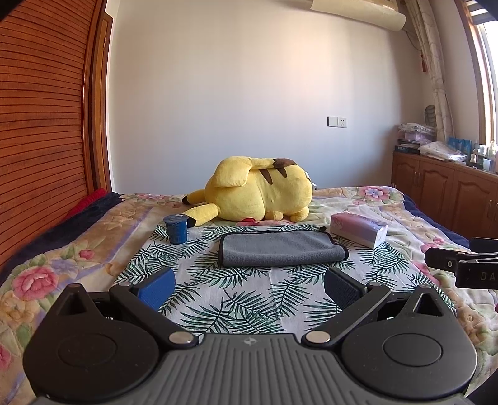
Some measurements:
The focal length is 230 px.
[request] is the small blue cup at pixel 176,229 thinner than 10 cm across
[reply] Yes
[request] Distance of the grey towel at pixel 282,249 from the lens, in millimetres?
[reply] 533 mm
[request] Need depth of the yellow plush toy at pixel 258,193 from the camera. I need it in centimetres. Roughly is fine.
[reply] 77 cm
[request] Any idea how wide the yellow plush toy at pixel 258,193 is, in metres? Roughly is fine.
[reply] 0.22 m
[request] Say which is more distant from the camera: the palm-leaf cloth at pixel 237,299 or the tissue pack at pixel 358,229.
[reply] The tissue pack
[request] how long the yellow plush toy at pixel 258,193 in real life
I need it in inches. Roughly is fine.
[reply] 18 in
